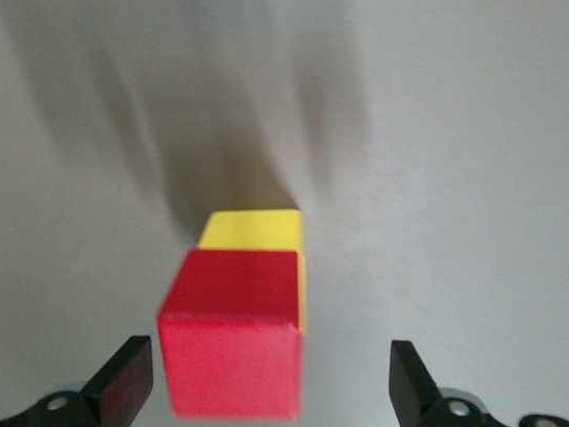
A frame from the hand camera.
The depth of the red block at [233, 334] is 13.2 cm.
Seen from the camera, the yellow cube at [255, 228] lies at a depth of 19.6 cm.
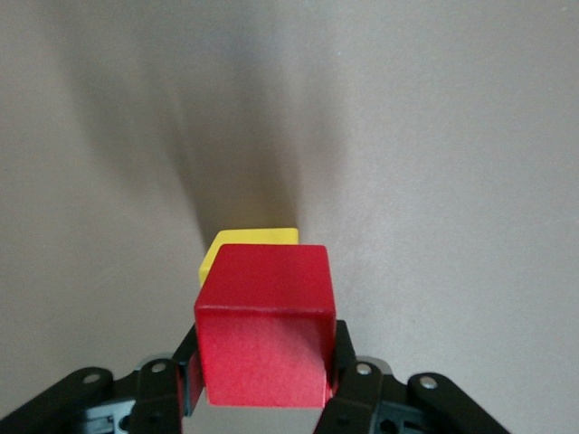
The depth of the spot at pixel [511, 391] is 24.8 cm.
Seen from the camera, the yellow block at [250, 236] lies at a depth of 20.2 cm.
